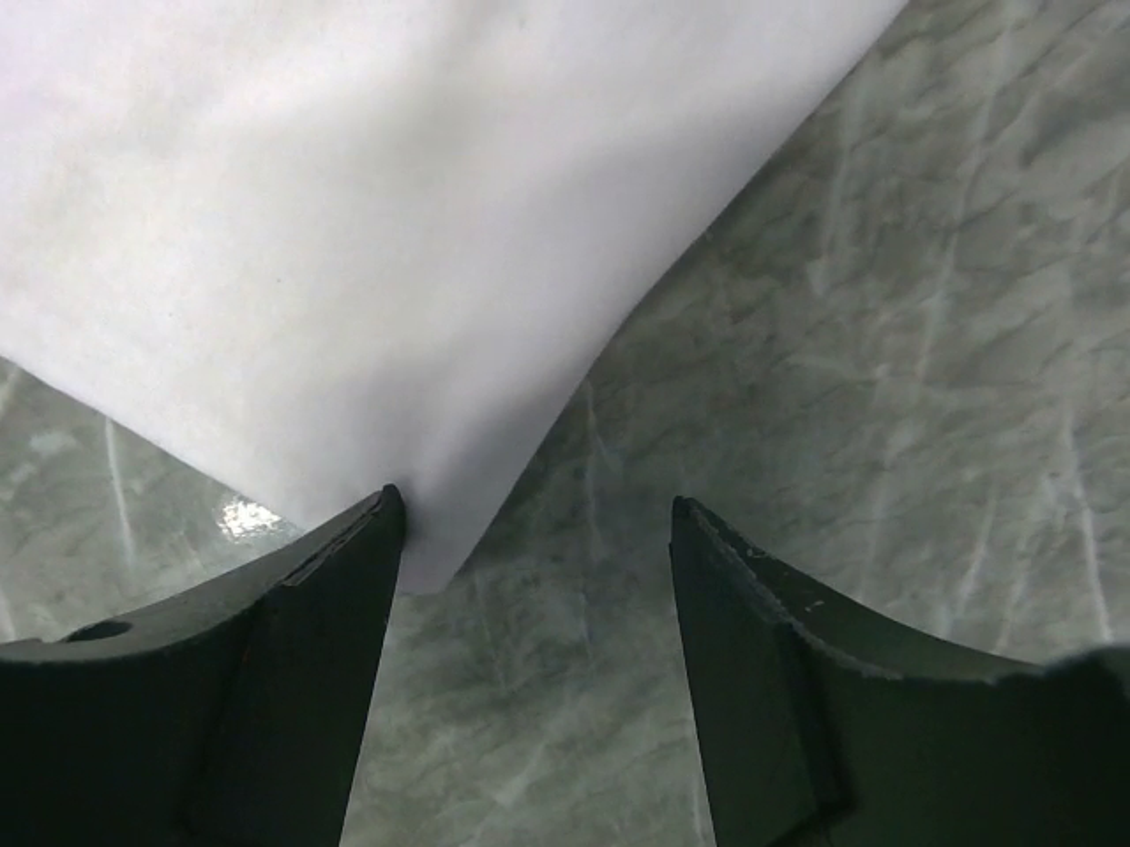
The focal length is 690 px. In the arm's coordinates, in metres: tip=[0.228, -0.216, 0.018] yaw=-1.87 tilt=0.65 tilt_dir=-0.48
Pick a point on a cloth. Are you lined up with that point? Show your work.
Cloth: pixel (331, 242)
Spot straight below the gripper: (531, 495)
Gap right in the image ≈ -0.040 m
Gap up in the image ≈ 0.056 m
Image right, in the arm's axes = (cos(yaw), sin(yaw)) = (cos(-1.87), sin(-1.87)) = (-0.295, -0.956)
Image up, in the arm's axes = (-sin(yaw), cos(yaw)) = (0.956, -0.295)
Move = gap right × image right + gap up × image up = -0.040 × (-0.295, -0.956) + 0.056 × (0.956, -0.295) = (0.065, 0.022) m
Target = tip + move = (0.228, -0.216) + (0.065, 0.022) = (0.293, -0.194) m
Length of the move = √(0.065² + 0.022²) = 0.069 m
Lined up (within 0.02 m)? 0.069 ≥ 0.02, so no
